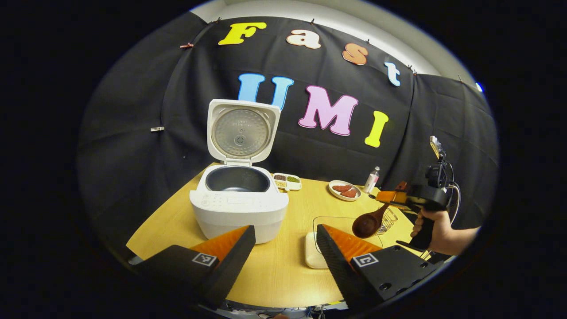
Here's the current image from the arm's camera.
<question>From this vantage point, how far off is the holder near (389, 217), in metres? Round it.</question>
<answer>0.47 metres</answer>
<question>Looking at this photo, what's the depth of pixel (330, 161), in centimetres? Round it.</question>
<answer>93 centimetres</answer>
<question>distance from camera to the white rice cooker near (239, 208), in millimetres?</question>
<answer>261 millimetres</answer>
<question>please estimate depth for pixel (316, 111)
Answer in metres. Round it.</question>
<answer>0.79 metres</answer>
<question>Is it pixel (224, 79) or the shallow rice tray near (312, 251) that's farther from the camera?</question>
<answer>pixel (224, 79)</answer>
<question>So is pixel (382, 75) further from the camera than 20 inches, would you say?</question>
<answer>yes</answer>
